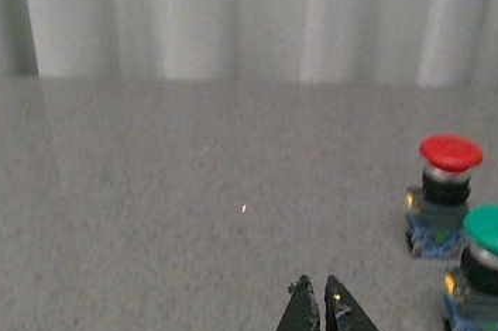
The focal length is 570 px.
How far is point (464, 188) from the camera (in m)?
0.345
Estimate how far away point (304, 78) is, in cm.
67.5
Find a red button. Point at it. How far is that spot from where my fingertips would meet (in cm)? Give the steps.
Where the fingertips would meet: pixel (305, 285), depth ≈ 10.2 cm
Red button: pixel (449, 152), depth ≈ 34.3 cm
Ahead = object depth − fingertip depth = 34.3 − 10.2 = 24.1 cm
Right of the fingertips ≈ 10.9 cm
Down from the fingertips ≈ -3.0 cm
Distance = √(ahead² + right² + down²) = √(24.1² + 10.9² + (-3.0)²) = 26.6 cm
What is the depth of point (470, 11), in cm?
63.8
